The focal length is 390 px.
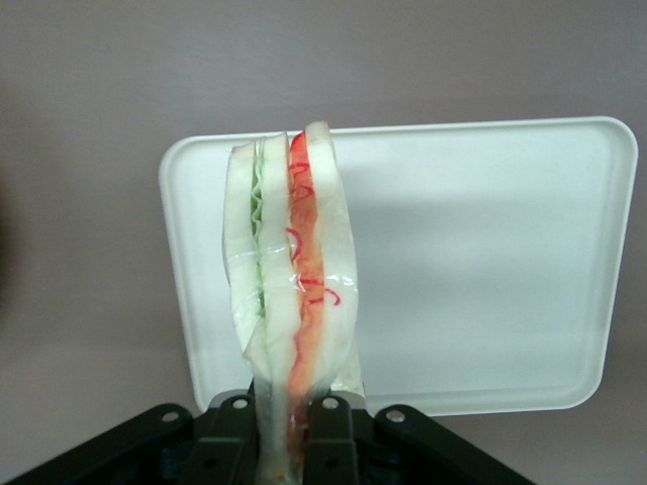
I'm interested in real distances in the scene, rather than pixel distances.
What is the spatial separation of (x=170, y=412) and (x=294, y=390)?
0.036 metres

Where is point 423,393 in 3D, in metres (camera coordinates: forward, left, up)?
(0.375, -0.093, -0.140)

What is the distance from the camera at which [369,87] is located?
30.5cm

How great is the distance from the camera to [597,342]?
36.2cm

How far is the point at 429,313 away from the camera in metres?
0.352

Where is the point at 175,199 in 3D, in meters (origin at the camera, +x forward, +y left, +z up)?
(0.323, 0.125, 0.040)

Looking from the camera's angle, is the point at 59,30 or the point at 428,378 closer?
the point at 59,30

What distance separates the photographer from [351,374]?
0.135m

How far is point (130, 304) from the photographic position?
0.350 meters

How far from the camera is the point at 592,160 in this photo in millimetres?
320

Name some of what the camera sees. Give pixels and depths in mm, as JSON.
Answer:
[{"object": "sandwich", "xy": [291, 304], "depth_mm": 133}]

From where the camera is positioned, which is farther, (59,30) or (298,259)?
(59,30)

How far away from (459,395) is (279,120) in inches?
11.85

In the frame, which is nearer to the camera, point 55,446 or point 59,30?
point 59,30

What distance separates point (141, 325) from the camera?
356 millimetres

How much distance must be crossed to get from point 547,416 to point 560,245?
0.177m

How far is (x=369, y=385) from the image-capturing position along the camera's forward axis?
37.1cm

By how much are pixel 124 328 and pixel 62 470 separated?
0.295 m
